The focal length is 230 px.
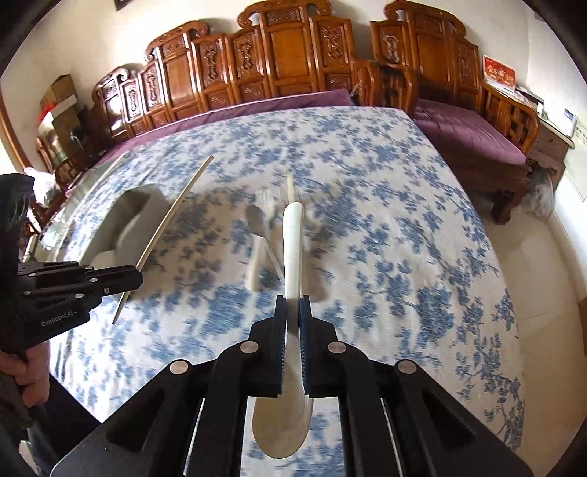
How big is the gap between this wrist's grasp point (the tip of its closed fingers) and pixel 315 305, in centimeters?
10.5

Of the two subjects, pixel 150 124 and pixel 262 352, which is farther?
pixel 150 124

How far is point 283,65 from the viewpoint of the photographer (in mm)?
934

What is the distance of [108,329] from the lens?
23.5 cm

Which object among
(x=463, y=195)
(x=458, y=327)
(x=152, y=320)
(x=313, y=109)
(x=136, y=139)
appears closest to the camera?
(x=458, y=327)

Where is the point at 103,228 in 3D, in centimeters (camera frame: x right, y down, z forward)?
(-35.2, -3.7, 31.1)

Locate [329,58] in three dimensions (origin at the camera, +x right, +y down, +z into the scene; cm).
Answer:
(19.6, -100.1, 87.5)

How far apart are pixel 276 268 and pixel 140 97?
5.646ft

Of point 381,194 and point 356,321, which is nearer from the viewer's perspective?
point 356,321

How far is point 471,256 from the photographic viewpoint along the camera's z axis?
0.227 meters

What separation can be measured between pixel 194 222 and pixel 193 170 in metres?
0.182

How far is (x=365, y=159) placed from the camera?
37.4cm

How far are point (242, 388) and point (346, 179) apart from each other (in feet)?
1.109

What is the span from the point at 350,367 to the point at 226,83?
1439 millimetres

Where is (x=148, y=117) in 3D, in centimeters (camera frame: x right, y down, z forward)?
(-103.0, -92.7, 117.1)

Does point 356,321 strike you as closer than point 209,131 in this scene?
Yes

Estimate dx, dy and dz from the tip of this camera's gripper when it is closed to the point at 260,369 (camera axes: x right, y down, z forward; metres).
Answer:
(-0.013, 0.008, -0.056)

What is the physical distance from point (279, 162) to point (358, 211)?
0.189m

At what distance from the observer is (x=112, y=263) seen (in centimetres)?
28.7

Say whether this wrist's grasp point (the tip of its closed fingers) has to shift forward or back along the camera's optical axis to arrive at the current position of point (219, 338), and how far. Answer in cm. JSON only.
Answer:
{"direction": "forward", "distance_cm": 9.0}

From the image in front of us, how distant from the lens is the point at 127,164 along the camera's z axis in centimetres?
59.5

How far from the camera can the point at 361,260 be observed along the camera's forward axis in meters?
0.253

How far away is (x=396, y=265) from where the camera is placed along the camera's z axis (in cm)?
24.1

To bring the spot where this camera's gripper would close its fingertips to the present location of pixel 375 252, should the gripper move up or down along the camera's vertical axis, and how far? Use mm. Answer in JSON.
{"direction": "up", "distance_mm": 31}

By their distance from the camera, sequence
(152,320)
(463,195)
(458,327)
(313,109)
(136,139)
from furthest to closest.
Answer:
(136,139) → (313,109) → (463,195) → (152,320) → (458,327)

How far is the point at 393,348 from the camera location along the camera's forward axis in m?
0.188

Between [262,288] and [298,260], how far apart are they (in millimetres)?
125
